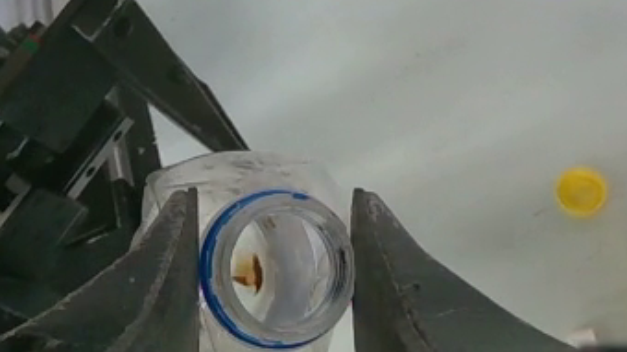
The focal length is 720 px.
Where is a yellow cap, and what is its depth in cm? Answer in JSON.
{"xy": [581, 188], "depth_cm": 44.8}
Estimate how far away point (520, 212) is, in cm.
45.7
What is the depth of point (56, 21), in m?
0.252
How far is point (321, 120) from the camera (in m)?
0.543
